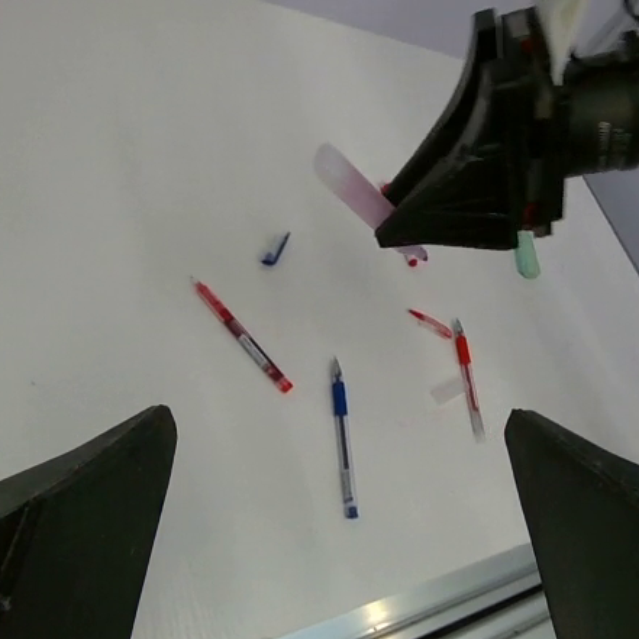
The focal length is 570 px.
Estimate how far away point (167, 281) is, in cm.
45.3
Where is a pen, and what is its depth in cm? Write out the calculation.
Position in the image: (207, 296)
Edges: (195, 280), (288, 391)
Apparent span = √((288 - 195)² + (391 - 280)²) = 145 px
True span ≈ 11.9 cm
Depth = focal length · true span / apparent span = 570 · 11.9 / 145 = 46.8 cm
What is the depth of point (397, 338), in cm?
54.1
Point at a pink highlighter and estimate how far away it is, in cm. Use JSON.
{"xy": [336, 173], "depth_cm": 30.0}
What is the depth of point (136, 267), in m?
0.447
